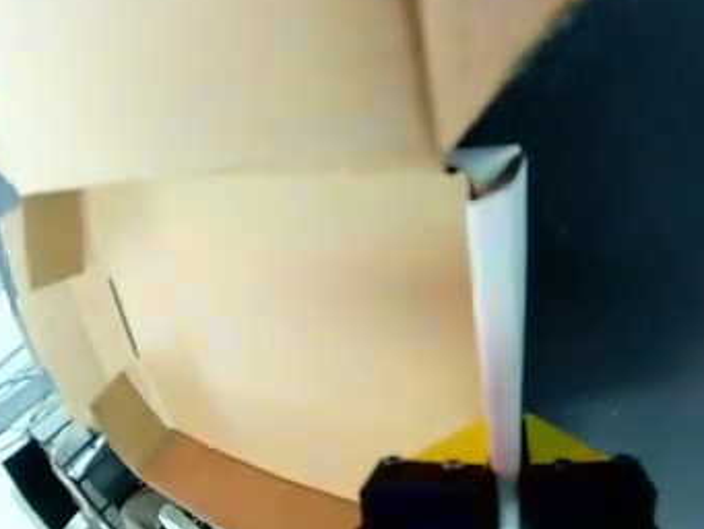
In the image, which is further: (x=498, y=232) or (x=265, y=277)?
(x=265, y=277)

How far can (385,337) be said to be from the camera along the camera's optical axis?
0.397 ft

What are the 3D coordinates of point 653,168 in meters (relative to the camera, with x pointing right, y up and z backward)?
(0.074, 0.025, -0.087)

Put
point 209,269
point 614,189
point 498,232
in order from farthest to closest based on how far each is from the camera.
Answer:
point 209,269
point 614,189
point 498,232

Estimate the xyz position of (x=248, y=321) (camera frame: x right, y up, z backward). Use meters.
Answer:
(-0.038, -0.020, -0.152)

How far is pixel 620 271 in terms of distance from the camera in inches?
3.94

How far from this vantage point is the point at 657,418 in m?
0.108

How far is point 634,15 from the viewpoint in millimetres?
77

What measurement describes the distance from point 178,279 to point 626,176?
0.163 m

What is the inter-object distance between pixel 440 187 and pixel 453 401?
62 mm

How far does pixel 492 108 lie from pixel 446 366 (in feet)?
0.231

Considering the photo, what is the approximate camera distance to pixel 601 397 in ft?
0.378

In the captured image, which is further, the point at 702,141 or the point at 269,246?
the point at 269,246

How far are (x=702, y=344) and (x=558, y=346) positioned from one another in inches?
1.78

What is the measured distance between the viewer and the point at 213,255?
14.9cm

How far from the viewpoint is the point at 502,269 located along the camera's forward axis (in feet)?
0.198

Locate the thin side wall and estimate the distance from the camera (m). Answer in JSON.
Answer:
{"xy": [496, 282], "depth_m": 0.061}

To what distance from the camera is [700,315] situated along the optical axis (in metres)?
0.091
